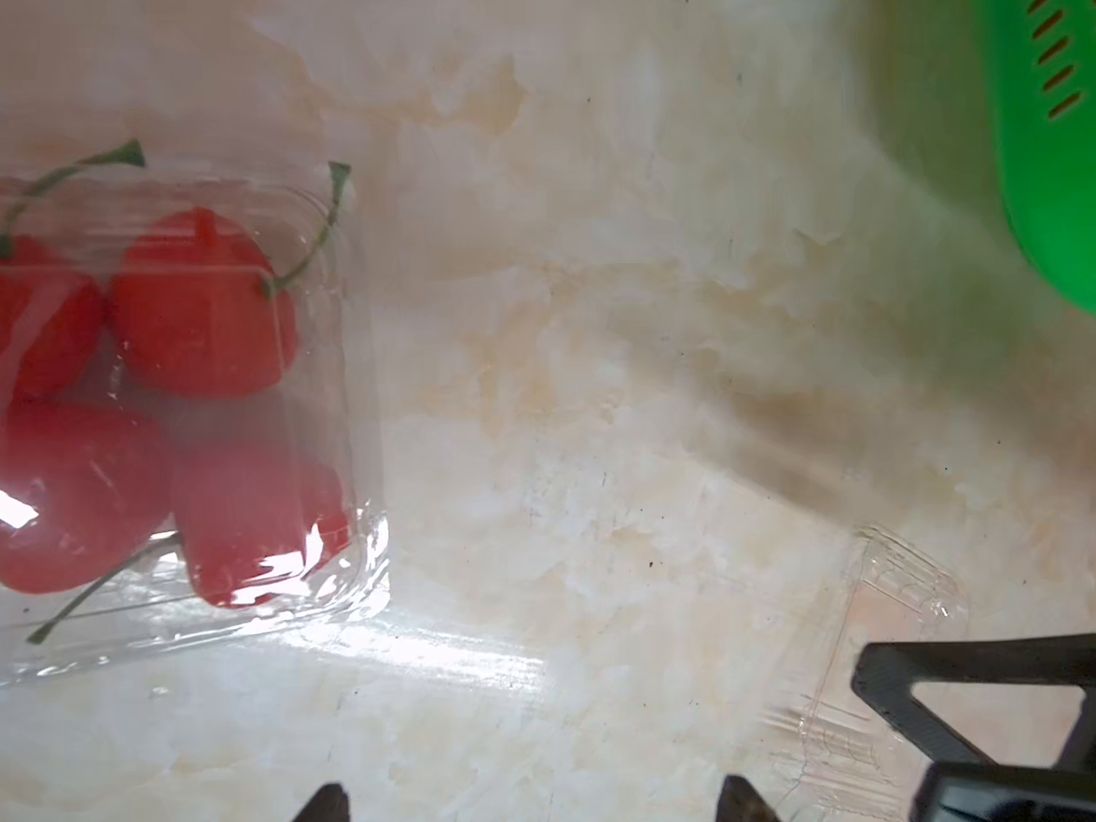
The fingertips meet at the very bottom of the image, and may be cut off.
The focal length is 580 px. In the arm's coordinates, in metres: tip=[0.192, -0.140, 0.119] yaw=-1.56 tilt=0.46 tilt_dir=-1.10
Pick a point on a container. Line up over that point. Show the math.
Container: pixel (81, 396)
Where the gripper would land: (391, 559)
Error right in the picture ≈ -0.069 m
Error up in the picture ≈ 0.057 m
Picture right, in the arm's axes = (cos(yaw), sin(yaw)) = (cos(-1.56), sin(-1.56)) = (0.011, -1.000)
Picture up, in the arm's axes = (-sin(yaw), cos(yaw)) = (1.000, 0.011)
Move = error right × picture right + error up × picture up = -0.069 × (0.011, -1.000) + 0.057 × (1.000, 0.011) = (0.056, 0.070) m
New position = tip + move = (0.192, -0.140) + (0.056, 0.070) = (0.248, -0.070) m
Length of the move = √(0.056² + 0.070²) = 0.090 m
Already lined up (within 0.02 m)? 0.090 ≥ 0.02, so no
